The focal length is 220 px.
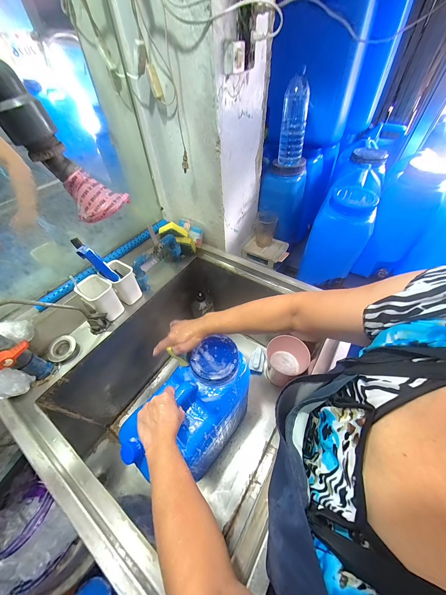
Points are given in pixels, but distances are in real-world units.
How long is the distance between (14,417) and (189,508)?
44.6 cm

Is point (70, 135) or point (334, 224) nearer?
point (334, 224)

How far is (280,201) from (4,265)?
35.61 inches

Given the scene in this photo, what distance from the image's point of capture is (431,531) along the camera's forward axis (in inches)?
5.03

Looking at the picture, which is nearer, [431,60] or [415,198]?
[415,198]

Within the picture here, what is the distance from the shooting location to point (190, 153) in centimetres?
62.0

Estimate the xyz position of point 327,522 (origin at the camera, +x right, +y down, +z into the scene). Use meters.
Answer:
(0.081, 0.175, 0.168)

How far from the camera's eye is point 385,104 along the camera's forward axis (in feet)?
4.816

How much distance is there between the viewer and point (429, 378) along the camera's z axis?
17.3 cm

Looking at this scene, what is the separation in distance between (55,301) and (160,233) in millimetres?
385

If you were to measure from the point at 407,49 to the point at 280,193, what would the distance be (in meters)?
1.386

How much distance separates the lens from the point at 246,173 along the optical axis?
733 mm

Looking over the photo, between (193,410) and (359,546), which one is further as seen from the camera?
(193,410)

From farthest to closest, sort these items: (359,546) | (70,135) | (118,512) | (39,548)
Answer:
(70,135) > (39,548) > (118,512) > (359,546)

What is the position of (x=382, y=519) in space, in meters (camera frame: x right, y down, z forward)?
(0.111, 0.153, 0.149)

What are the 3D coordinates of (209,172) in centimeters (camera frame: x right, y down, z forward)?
(-3.8, -36.1, 62.1)

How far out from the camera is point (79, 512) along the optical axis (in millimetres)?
364

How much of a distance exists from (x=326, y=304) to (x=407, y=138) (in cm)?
142.6

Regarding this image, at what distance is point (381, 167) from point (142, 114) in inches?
34.46

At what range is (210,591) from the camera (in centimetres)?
21.2

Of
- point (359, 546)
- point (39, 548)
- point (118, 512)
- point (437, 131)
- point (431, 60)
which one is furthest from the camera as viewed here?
point (431, 60)

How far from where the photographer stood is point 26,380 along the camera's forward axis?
1.665 feet

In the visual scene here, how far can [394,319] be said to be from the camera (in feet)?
0.756
